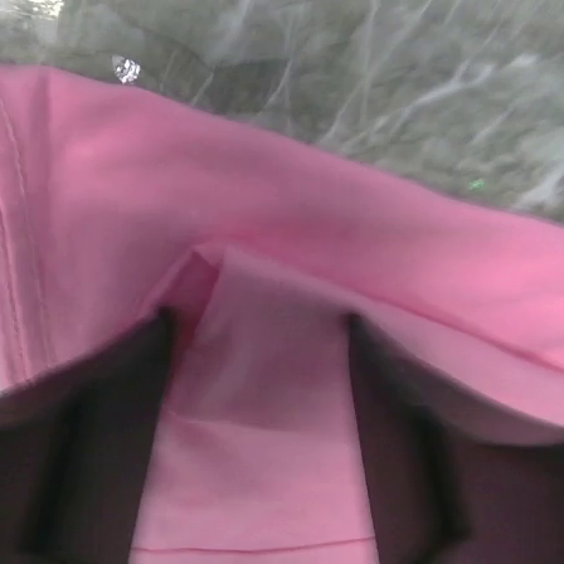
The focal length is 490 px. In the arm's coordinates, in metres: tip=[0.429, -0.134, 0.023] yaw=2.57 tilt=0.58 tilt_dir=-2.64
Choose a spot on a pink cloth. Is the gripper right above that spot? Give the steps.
Pink cloth: at (98, 204)
Spot straight below the gripper: (257, 323)
Gap right in the image ≈ -0.042 m
Gap up in the image ≈ 0.039 m
Image right, in the arm's axes = (cos(yaw), sin(yaw)) = (cos(2.57), sin(2.57)) = (-0.841, 0.541)
Image up, in the arm's axes = (-sin(yaw), cos(yaw)) = (-0.541, -0.841)
Move = gap right × image right + gap up × image up = -0.042 × (-0.841, 0.541) + 0.039 × (-0.541, -0.841) = (0.014, -0.056) m
Goal = tip + move = (0.429, -0.134) + (0.014, -0.056) = (0.443, -0.190) m
Length of the move = √(0.014² + (-0.056)²) = 0.058 m
Lined up (within 0.02 m)? 0.058 ≥ 0.02, so no
